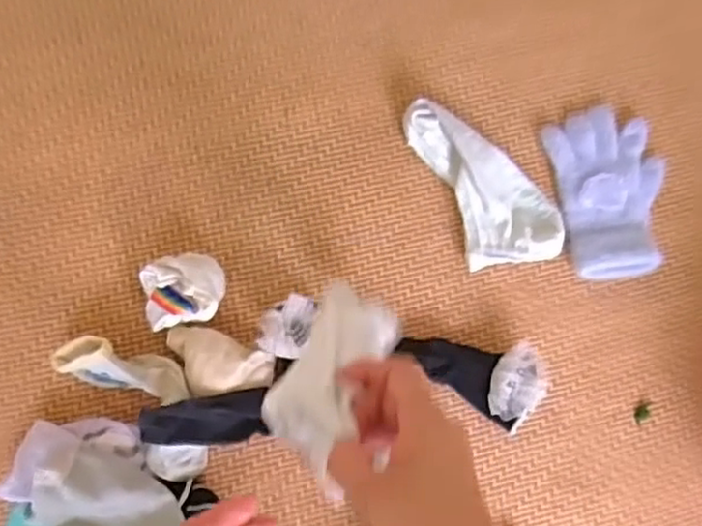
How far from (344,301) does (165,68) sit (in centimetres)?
25.4

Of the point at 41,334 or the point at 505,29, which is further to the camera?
the point at 505,29

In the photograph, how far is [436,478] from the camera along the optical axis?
1.128ft

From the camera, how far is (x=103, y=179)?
55.4 cm

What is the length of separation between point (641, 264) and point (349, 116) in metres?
0.28

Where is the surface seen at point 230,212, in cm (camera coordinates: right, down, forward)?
(-10.1, -4.2, 56.3)

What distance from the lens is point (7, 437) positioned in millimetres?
532

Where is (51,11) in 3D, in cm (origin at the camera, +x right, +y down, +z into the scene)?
(-25.0, -21.1, 56.3)

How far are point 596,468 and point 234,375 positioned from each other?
314 mm

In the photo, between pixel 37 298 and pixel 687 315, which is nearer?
pixel 37 298

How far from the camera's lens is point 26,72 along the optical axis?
0.55 m

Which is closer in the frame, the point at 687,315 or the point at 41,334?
the point at 41,334

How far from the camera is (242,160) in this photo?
0.57 meters

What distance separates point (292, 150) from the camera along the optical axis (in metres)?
0.58

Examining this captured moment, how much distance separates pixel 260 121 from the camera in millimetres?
573

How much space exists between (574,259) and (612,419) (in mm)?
140

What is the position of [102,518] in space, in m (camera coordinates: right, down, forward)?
(-0.178, 0.183, 0.483)

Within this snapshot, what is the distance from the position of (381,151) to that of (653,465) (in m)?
0.35

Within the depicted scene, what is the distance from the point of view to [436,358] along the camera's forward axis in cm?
56.3

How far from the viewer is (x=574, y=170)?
1.913 feet

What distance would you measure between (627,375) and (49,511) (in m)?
0.47
